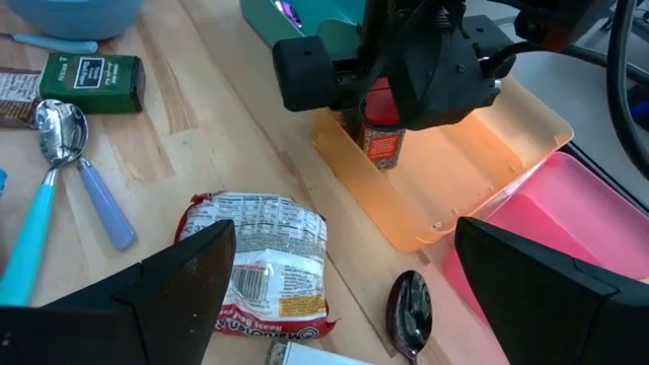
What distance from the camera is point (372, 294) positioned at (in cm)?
29.2

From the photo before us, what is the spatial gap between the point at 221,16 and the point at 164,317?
484 millimetres

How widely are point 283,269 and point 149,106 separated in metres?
0.239

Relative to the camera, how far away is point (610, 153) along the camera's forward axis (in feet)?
6.315

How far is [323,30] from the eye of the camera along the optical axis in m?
0.339

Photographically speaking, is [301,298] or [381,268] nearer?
[301,298]

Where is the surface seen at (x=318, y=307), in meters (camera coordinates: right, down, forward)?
(-0.003, 0.095, 0.247)

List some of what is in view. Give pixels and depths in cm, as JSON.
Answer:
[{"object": "crinkled red-and-white snack packet", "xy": [258, 266], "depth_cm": 24.2}, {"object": "translucent orange plastic tray", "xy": [487, 152], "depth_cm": 42.0}]

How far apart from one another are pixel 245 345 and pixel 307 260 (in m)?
0.080

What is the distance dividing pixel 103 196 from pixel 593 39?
11.005 ft

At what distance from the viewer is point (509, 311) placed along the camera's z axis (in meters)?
0.082

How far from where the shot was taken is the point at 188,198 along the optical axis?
1.003 ft

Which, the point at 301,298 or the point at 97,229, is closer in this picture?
the point at 301,298

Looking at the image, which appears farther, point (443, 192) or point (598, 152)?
point (598, 152)

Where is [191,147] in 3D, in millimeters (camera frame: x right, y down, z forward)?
(-134, -33, 336)

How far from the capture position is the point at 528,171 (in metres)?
0.343

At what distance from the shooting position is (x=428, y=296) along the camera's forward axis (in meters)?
0.279

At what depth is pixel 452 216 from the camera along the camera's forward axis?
35.6 centimetres
